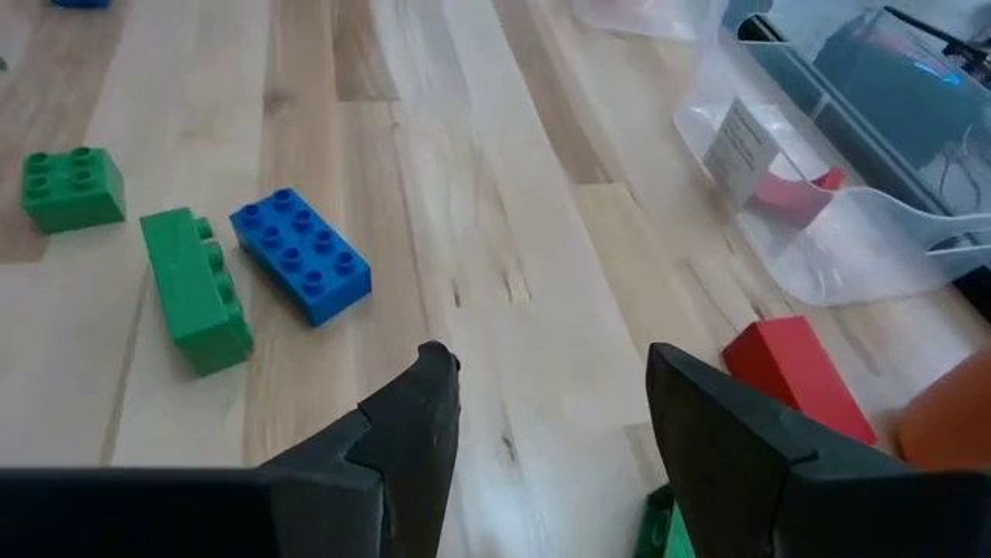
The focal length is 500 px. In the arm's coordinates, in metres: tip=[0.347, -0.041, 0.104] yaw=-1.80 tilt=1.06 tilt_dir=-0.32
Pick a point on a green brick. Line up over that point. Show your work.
Green brick: at (195, 290)
Spot straight below the gripper: (489, 509)
Error right in the image ≈ -0.120 m
Error up in the image ≈ 0.065 m
Image right, in the arm's axes = (cos(yaw), sin(yaw)) = (cos(-1.80), sin(-1.80)) = (-0.227, -0.974)
Image up, in the arm's axes = (-sin(yaw), cos(yaw)) = (0.974, -0.227)
Move = error right · image right + error up · image up = -0.120 · (-0.227, -0.974) + 0.065 · (0.974, -0.227) = (0.091, 0.102) m
Target = tip + move = (0.347, -0.041) + (0.091, 0.102) = (0.438, 0.061) m
Length of the move = √(0.091² + 0.102²) = 0.137 m
Lined up before the move (within 0.02 m)? 0.137 ≥ 0.02, so no
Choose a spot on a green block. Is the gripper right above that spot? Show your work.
Green block: at (663, 526)
Spot straight below the gripper: (489, 509)
Error right in the image ≈ 0.062 m
Error up in the image ≈ -0.008 m
Image right, in the arm's axes = (cos(yaw), sin(yaw)) = (cos(-1.80), sin(-1.80)) = (-0.227, -0.974)
Image up, in the arm's axes = (-sin(yaw), cos(yaw)) = (0.974, -0.227)
Move = error right · image right + error up · image up = 0.062 · (-0.227, -0.974) + (-0.008) · (0.974, -0.227) = (-0.022, -0.059) m
Target = tip + move = (0.347, -0.041) + (-0.022, -0.059) = (0.325, -0.100) m
Length of the move = √((-0.022)² + (-0.059)²) = 0.063 m
Lined up (within 0.02 m)? 0.063 ≥ 0.02, so no
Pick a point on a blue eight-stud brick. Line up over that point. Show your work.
Blue eight-stud brick: at (299, 254)
Spot straight below the gripper: (489, 509)
Error right in the image ≈ -0.089 m
Error up in the image ≈ 0.095 m
Image right, in the arm's axes = (cos(yaw), sin(yaw)) = (cos(-1.80), sin(-1.80)) = (-0.227, -0.974)
Image up, in the arm's axes = (-sin(yaw), cos(yaw)) = (0.974, -0.227)
Move = error right · image right + error up · image up = -0.089 · (-0.227, -0.974) + 0.095 · (0.974, -0.227) = (0.113, 0.065) m
Target = tip + move = (0.347, -0.041) + (0.113, 0.065) = (0.460, 0.024) m
Length of the move = √(0.113² + 0.065²) = 0.130 m
Lined up before the move (within 0.02 m)? 0.130 ≥ 0.02, so no
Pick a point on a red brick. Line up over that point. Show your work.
Red brick: at (795, 377)
Spot straight below the gripper: (489, 509)
Error right in the image ≈ 0.129 m
Error up in the image ≈ 0.051 m
Image right, in the arm's axes = (cos(yaw), sin(yaw)) = (cos(-1.80), sin(-1.80)) = (-0.227, -0.974)
Image up, in the arm's axes = (-sin(yaw), cos(yaw)) = (0.974, -0.227)
Move = error right · image right + error up · image up = 0.129 · (-0.227, -0.974) + 0.051 · (0.974, -0.227) = (0.020, -0.137) m
Target = tip + move = (0.347, -0.041) + (0.020, -0.137) = (0.367, -0.178) m
Length of the move = √(0.020² + (-0.137)²) = 0.138 m
Lined up before the move (within 0.02 m)? 0.138 ≥ 0.02, so no
